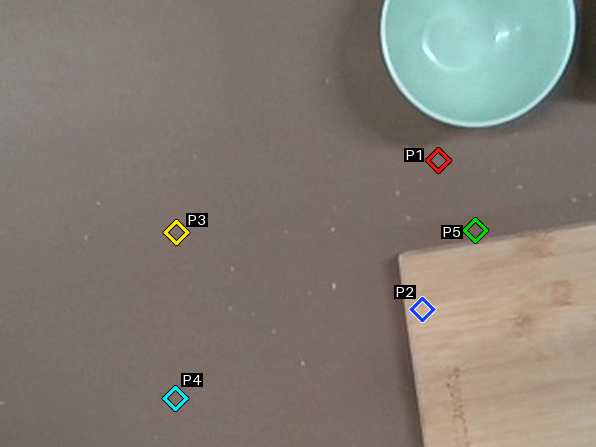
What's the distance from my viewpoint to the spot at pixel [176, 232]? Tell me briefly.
Maybe 20.7 inches.
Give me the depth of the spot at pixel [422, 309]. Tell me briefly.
Somewhere near 20.4 inches.
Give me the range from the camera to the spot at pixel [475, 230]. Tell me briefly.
20.7 inches from the camera.
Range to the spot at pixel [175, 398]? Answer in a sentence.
That's 21.3 inches.
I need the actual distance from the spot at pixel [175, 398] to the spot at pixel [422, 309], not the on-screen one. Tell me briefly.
Looks like 7.7 inches.
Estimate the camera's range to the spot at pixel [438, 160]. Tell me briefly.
About 20.4 inches from the camera.
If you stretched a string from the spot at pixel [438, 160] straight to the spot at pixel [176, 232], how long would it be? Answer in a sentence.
My estimate is 7.6 inches.
